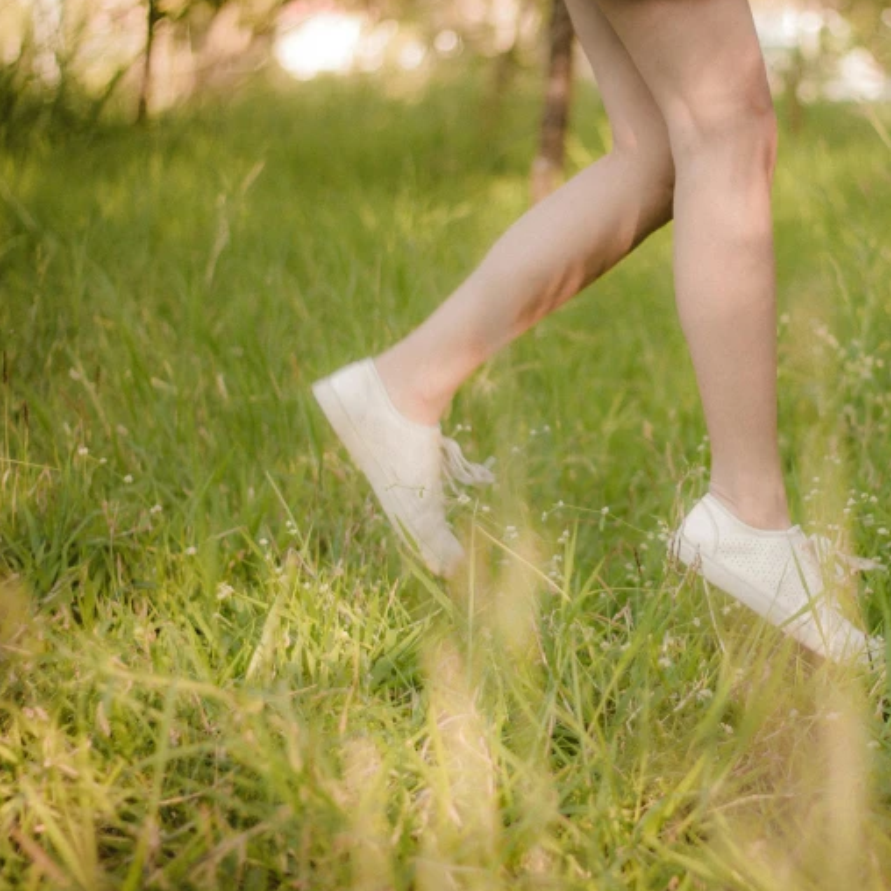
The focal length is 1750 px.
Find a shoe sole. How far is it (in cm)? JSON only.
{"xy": [758, 611], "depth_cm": 178.0}
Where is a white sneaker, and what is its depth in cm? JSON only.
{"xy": [399, 460], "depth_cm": 193.3}
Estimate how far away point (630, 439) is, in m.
2.392
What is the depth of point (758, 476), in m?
1.790
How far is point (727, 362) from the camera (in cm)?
177.8
